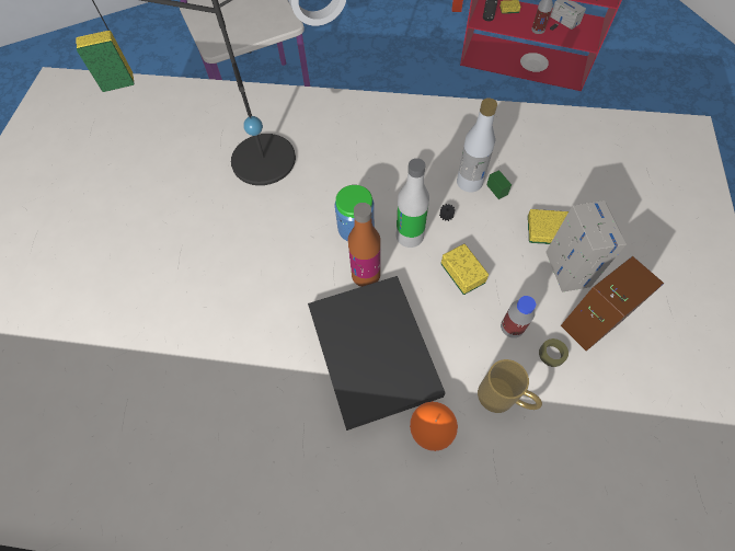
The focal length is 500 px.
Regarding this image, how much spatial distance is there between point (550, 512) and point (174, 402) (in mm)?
682

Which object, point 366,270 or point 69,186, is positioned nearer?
point 366,270

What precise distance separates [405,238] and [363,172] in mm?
224

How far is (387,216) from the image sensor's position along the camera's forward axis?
1.11 metres

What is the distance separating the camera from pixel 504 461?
0.87 metres

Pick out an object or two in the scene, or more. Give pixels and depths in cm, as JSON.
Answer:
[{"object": "sponge", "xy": [464, 268], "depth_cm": 99.9}, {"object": "mug", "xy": [506, 385], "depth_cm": 92.4}, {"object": "box", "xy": [584, 245], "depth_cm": 89.1}]

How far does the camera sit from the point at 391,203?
44.24 inches

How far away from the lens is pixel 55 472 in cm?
87.3

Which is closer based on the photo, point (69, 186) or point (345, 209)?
point (345, 209)

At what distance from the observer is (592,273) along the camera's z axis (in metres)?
0.95

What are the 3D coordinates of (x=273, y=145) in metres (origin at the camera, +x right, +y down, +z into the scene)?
(-0.224, -0.310, 1.193)

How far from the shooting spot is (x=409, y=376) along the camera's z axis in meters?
0.91

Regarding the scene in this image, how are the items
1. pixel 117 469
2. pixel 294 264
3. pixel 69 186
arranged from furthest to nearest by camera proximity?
pixel 69 186
pixel 294 264
pixel 117 469

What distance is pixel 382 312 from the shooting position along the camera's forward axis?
3.169 ft

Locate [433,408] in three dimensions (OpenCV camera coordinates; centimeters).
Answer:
(11.0, 22.2, 84.3)

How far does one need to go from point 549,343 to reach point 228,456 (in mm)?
618

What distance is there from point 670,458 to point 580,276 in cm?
34.4

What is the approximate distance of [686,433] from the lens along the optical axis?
0.88 metres
